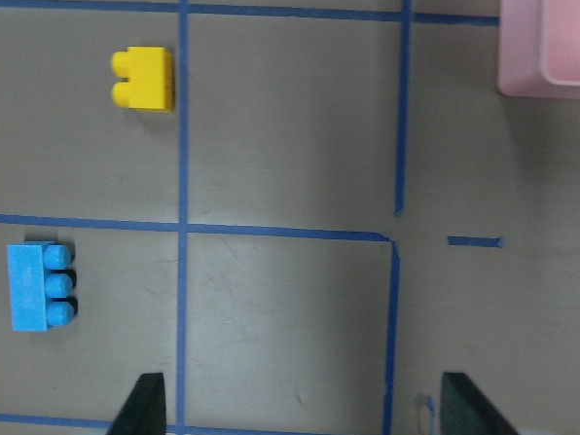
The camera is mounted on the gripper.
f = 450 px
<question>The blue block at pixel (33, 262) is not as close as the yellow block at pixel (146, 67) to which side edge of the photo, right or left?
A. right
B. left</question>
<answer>A.</answer>
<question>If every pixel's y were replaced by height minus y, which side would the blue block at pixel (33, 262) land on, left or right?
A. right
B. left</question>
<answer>B.</answer>
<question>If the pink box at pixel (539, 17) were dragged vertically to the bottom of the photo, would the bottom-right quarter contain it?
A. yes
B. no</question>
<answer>A.</answer>
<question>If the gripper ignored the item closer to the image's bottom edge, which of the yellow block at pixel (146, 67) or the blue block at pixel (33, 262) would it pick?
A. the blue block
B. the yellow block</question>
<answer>B.</answer>
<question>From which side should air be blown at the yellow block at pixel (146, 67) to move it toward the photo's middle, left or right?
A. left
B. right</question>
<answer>A.</answer>
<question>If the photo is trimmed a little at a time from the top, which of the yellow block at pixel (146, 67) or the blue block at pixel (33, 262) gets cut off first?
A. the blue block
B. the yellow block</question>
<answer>B.</answer>
